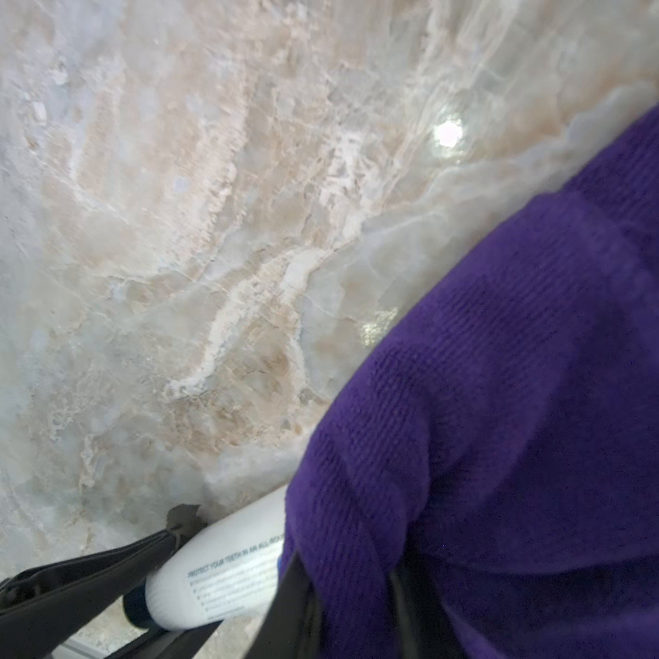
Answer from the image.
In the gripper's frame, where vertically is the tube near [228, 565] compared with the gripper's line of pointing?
down 1.7 in
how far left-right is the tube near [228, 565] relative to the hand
left 2.0 in
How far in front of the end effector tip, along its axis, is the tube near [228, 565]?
0.9 in
